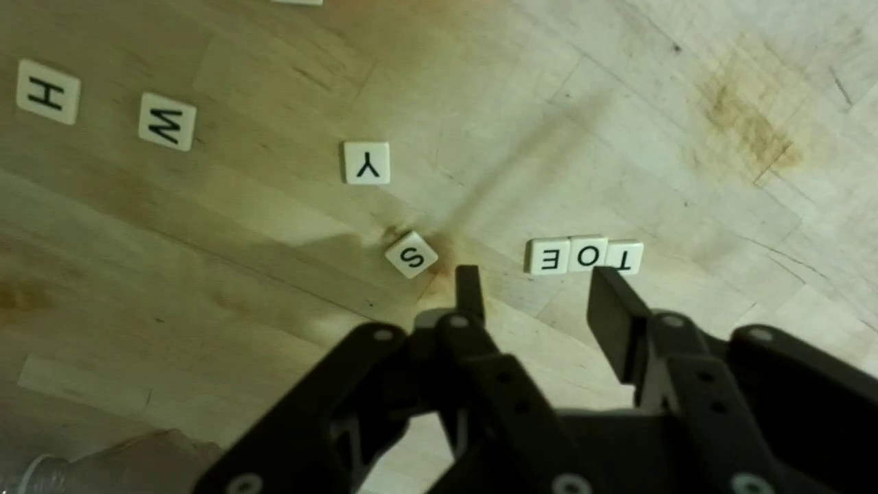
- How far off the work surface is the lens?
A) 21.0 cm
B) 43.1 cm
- A
